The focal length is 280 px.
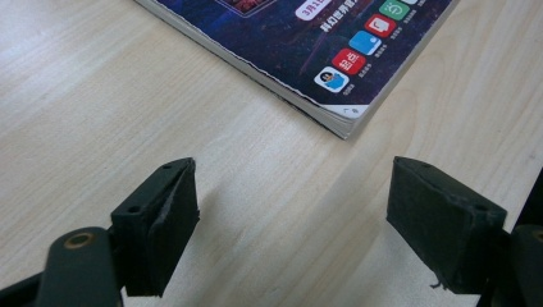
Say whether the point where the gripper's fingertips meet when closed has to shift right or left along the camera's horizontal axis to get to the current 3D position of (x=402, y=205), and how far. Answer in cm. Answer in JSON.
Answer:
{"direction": "right", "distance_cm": 3.0}

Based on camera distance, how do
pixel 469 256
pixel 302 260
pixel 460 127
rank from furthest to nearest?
pixel 460 127, pixel 302 260, pixel 469 256

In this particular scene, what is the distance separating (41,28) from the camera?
0.489 feet

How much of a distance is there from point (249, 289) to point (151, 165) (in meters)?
0.064

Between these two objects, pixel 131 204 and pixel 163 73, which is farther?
pixel 163 73

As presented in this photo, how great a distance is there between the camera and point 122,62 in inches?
5.51

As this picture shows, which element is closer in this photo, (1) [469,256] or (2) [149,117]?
(1) [469,256]

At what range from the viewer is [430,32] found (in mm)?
142

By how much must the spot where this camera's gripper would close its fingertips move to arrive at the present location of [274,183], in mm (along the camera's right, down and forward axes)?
(-8, 5, 2)

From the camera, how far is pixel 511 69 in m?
0.139

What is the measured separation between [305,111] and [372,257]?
2.61 inches

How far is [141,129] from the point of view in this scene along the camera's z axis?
0.125 meters

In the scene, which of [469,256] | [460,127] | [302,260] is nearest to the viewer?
[469,256]

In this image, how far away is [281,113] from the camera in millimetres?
129

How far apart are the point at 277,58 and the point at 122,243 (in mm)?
102

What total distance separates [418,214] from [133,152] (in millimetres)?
111

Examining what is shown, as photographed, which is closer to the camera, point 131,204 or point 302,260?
point 131,204

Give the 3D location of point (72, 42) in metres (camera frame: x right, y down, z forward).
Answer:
(-0.105, -0.059, 0.145)

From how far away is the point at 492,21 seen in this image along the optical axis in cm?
15.2

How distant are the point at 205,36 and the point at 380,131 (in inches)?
3.76

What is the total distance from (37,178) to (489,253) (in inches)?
6.21

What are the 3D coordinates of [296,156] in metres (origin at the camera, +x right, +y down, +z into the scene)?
(0.011, 0.001, 0.120)

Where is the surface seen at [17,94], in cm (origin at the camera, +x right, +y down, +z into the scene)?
(-12.2, -2.9, 13.2)

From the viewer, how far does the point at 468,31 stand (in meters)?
0.148

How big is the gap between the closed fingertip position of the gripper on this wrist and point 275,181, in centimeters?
0.9

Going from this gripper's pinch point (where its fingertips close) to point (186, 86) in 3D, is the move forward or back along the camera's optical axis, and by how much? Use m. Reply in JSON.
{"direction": "forward", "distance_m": 0.021}

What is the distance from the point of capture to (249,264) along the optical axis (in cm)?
10.3
